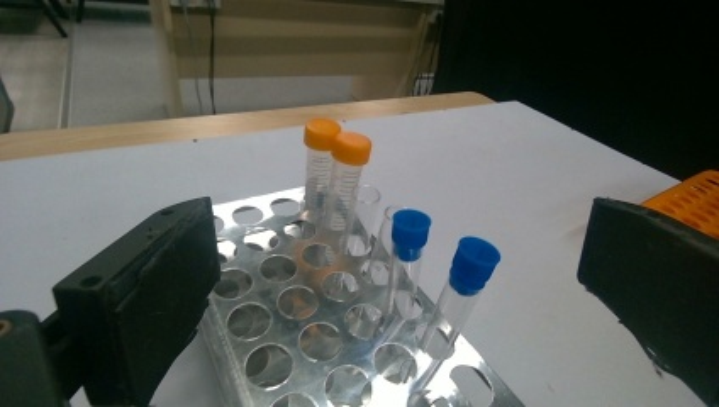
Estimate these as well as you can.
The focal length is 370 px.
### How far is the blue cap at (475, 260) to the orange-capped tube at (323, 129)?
114 millimetres

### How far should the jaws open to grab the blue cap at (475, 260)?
I'd put it at 15 millimetres.

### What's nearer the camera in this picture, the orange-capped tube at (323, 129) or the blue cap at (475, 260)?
the blue cap

